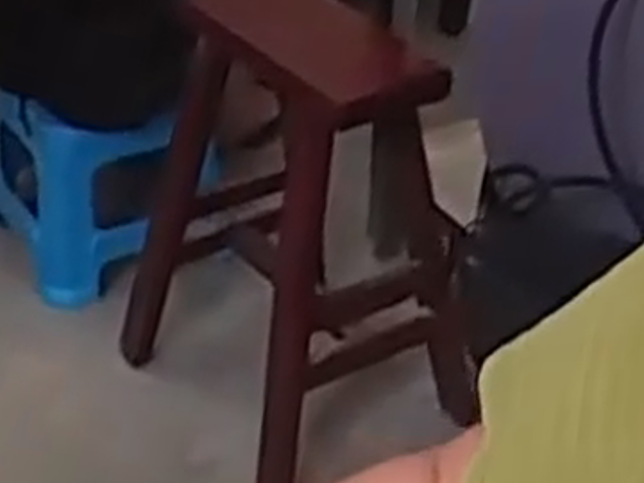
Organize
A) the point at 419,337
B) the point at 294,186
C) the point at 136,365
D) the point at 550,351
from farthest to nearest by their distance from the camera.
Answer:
the point at 136,365 > the point at 419,337 > the point at 294,186 > the point at 550,351

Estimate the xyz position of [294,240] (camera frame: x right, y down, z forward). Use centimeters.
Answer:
(-3.3, -0.1, 163.8)

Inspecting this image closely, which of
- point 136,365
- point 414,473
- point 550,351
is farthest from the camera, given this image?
point 136,365

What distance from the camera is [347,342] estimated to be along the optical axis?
1.73 metres

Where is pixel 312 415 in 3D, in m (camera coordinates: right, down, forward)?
(-0.012, 0.222, 1.754)

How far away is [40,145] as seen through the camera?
81.81 inches

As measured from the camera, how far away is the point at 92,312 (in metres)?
2.02

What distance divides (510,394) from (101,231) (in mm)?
1819

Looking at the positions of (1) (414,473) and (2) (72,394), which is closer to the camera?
(1) (414,473)

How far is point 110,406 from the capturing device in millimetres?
1952

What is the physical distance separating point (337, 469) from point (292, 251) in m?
0.35

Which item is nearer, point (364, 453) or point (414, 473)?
point (414, 473)

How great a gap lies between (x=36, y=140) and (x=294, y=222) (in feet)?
1.98

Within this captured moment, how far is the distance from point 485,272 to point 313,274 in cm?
75.5

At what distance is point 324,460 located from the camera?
179.2cm

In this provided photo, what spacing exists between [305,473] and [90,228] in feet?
2.04

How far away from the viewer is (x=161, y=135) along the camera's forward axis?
207.3cm

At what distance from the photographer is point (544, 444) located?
355mm

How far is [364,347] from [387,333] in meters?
0.04

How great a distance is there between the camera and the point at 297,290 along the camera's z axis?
65.31 inches

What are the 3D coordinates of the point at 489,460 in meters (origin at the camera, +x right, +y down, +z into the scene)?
(0.045, 0.060, 0.373)

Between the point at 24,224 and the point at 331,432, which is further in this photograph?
the point at 24,224

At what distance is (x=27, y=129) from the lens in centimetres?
205.9
